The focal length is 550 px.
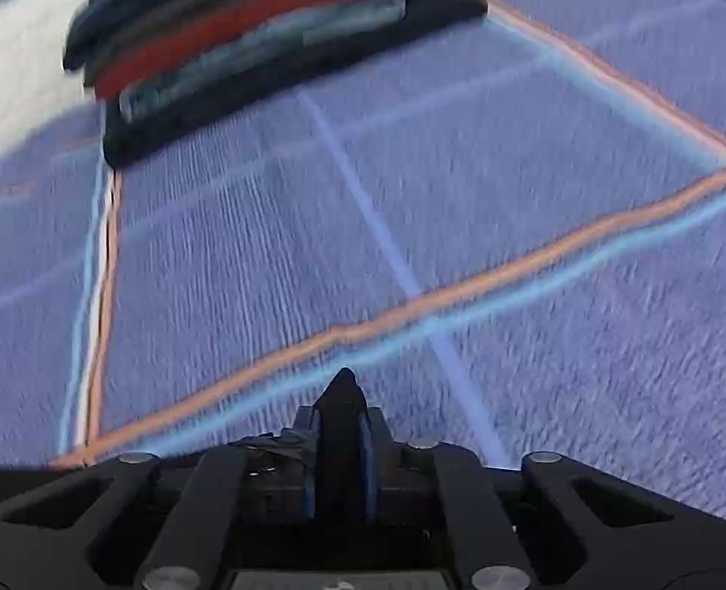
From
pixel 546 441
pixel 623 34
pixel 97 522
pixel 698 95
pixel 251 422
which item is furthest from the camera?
pixel 623 34

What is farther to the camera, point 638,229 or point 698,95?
point 698,95

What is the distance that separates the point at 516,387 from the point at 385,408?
0.04 meters

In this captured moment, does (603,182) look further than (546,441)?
Yes

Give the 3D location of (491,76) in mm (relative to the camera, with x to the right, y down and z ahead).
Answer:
(77, -129, 307)

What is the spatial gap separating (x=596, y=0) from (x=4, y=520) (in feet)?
1.41

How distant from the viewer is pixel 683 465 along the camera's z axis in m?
0.13

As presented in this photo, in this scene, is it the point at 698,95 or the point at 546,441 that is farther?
the point at 698,95

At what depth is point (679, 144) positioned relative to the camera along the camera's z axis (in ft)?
0.73

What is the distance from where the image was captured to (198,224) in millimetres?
295

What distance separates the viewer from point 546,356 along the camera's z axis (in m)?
0.17

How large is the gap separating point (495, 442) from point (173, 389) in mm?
130

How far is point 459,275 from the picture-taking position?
0.21 meters

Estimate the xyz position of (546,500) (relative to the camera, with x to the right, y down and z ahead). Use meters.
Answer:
(0.027, 0.030, 0.074)

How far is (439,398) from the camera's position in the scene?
0.18m

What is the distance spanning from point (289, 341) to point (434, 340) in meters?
0.06

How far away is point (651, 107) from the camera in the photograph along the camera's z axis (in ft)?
0.80

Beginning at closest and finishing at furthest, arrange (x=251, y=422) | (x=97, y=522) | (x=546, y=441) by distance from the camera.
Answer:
1. (x=97, y=522)
2. (x=546, y=441)
3. (x=251, y=422)

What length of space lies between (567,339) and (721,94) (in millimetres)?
180

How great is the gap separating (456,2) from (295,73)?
0.13 metres

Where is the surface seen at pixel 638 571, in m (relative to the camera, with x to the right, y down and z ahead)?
(0.033, 0.033, 0.054)

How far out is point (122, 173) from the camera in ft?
1.20

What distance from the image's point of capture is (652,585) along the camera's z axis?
0.169 feet
